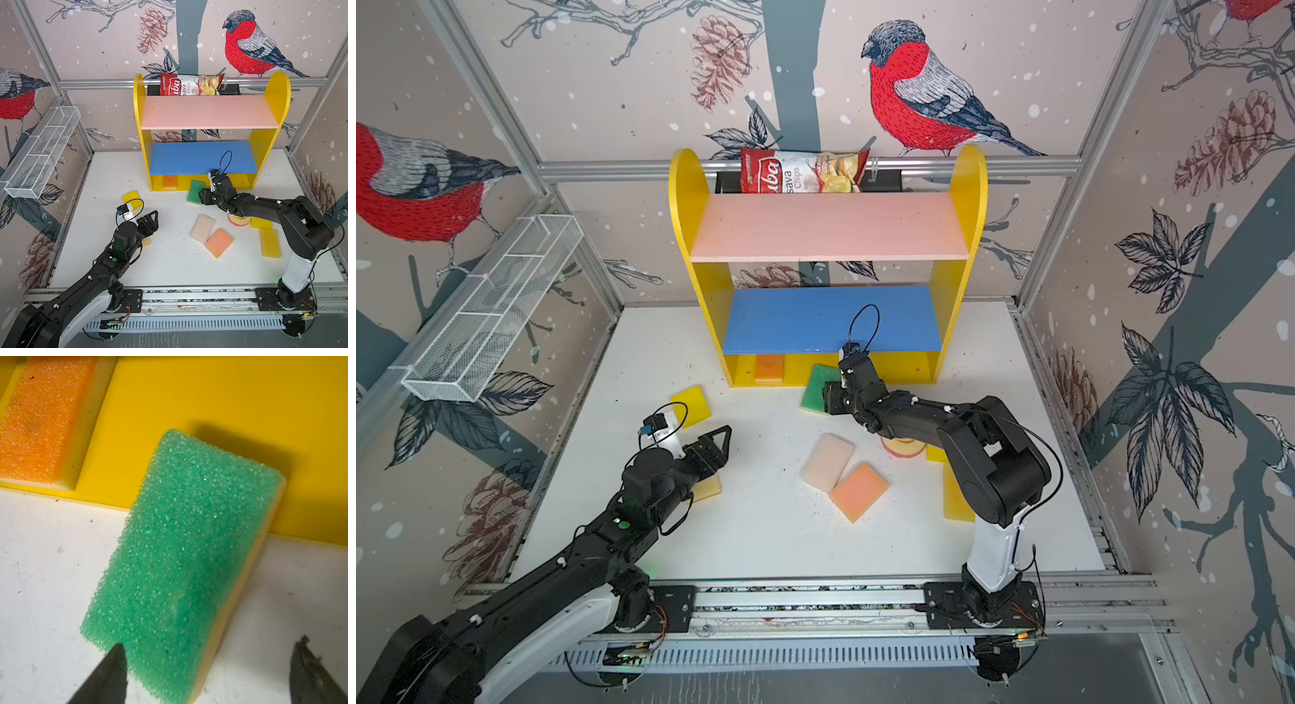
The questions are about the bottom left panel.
Does the green sponge at [178, 564] measure less than 0.1m from side to side? (Y/N) Answer: Y
